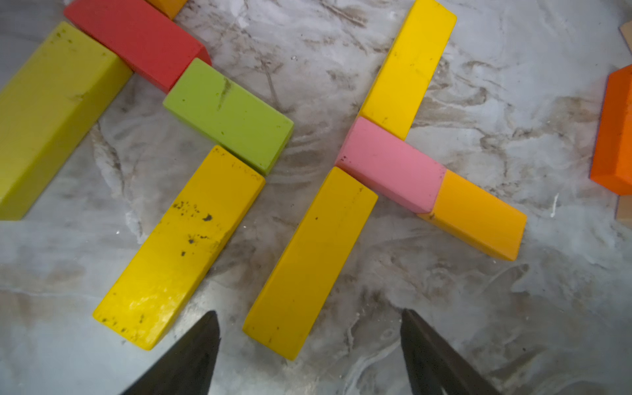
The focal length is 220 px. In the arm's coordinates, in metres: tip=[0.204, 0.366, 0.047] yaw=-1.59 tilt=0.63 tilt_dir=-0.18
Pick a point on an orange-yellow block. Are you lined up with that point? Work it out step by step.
Orange-yellow block: pixel (475, 213)
Going straight down, the gripper lands at: (308, 309)
Offset right in the image ≈ 0.098 m
Offset up in the image ≈ 0.047 m
Image right, in the arm's axes = (cos(yaw), sin(yaw)) = (cos(-1.59), sin(-1.59)) = (-0.019, -1.000)
Image up, in the arm's axes = (-sin(yaw), cos(yaw)) = (1.000, -0.019)
Move = offset right × image right + offset up × image up = 0.098 × (-0.019, -1.000) + 0.047 × (1.000, -0.019) = (0.045, -0.099) m
Target = tip + move = (0.204, 0.366) + (0.045, -0.099) = (0.249, 0.267) m
Distance to move = √(0.045² + (-0.099)²) = 0.109 m
Lined up (within 0.02 m)? 0.109 ≥ 0.02, so no
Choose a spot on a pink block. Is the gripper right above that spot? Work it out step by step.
Pink block: pixel (389, 164)
Going straight down, the gripper lands at: (308, 309)
Offset right in the image ≈ 0.045 m
Offset up in the image ≈ 0.071 m
Image right, in the arm's axes = (cos(yaw), sin(yaw)) = (cos(-1.59), sin(-1.59)) = (-0.019, -1.000)
Image up, in the arm's axes = (-sin(yaw), cos(yaw)) = (1.000, -0.019)
Move = offset right × image right + offset up × image up = 0.045 × (-0.019, -1.000) + 0.071 × (1.000, -0.019) = (0.070, -0.046) m
Target = tip + move = (0.204, 0.366) + (0.070, -0.046) = (0.274, 0.320) m
Distance to move = √(0.070² + (-0.046)²) = 0.084 m
Lined up (within 0.02 m)? 0.084 ≥ 0.02, so no
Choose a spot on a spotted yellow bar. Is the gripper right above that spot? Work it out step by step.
Spotted yellow bar: pixel (181, 247)
Going straight down, the gripper lands at: (308, 309)
Offset right in the image ≈ -0.062 m
Offset up in the image ≈ 0.029 m
Image right, in the arm's axes = (cos(yaw), sin(yaw)) = (cos(-1.59), sin(-1.59)) = (-0.019, -1.000)
Image up, in the arm's axes = (-sin(yaw), cos(yaw)) = (1.000, -0.019)
Move = offset right × image right + offset up × image up = -0.062 × (-0.019, -1.000) + 0.029 × (1.000, -0.019) = (0.030, 0.061) m
Target = tip + move = (0.204, 0.366) + (0.030, 0.061) = (0.234, 0.427) m
Distance to move = √(0.030² + 0.061²) = 0.068 m
Lined up (within 0.02 m)? 0.068 ≥ 0.02, so no
